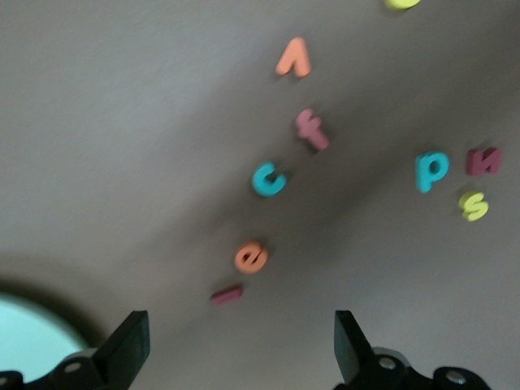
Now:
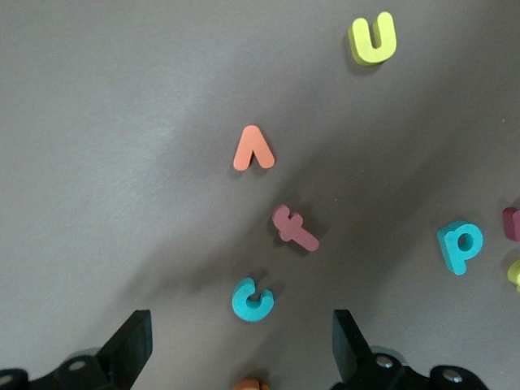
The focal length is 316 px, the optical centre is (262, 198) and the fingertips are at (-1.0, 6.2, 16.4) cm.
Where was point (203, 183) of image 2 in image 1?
[248, 80]
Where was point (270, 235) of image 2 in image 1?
[292, 131]
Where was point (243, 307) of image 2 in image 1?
[260, 182]
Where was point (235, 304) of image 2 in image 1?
[254, 179]
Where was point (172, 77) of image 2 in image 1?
out of view
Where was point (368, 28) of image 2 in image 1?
out of view
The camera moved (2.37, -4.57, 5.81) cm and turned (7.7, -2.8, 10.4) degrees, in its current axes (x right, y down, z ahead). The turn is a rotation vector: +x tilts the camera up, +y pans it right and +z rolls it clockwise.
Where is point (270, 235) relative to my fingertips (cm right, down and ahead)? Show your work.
In image 1: (292, 131)
Lens distortion: small
With the camera's turn undone = (292, 131) rotated by (-7.7, 2.8, -10.4) degrees = (298, 168)
Parallax in y = 168 − 235 = -67 px
Pixels from centre = 168 − 198 = -30 px
Depth = (focal length × move down − pixels from centre × move ahead) / parallax = (316 × (-4.57) − (-30) × 5.81) / (-67) = (-1444.12 − (-174.3)) / (-67) = -1269.82 / (-67) = 19.0 cm
Right of the camera = (x − centre x) × depth / focal length = (270 − 262) × 19.0 / 316 = 0.5 cm
Down from the camera = (y − centre y) × depth / focal length = (235 − 198) × 19.0 / 316 = 2.2 cm
Offset = (right, down, depth) − fingertips = (0.5, 2.2, 19.0) − (-1.0, 6.2, 16.4) = (1.5, -4.0, 2.6) cm
Between the fingers? no
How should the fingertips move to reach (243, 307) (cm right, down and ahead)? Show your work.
In image 1: (260, 182)
Lens distortion: small
With the camera's turn undone = (260, 182) rotated by (-7.7, 2.8, -10.4) degrees = (276, 224)
Parallax in y = 224 − 307 = -83 px
Pixels from centre = 224 − 198 = 26 px
Depth = (focal length × move down − pixels from centre × move ahead) / parallax = (316 × (-4.57) − 26 × 5.81) / (-83) = (-1444.12 − 151.06) / (-83) = -1595.18 / (-83) = 19.2 cm
Right of the camera = (x − centre x) × depth / focal length = (243 − 262) × 19.2 / 316 = -1.2 cm
Down from the camera = (y − centre y) × depth / focal length = (307 − 198) × 19.2 / 316 = 6.6 cm
Offset = (right, down, depth) − fingertips = (-1.2, 6.6, 19.2) − (-1.0, 6.2, 16.4) = (-0.2, 0.4, 2.8) cm
Between the fingers? no
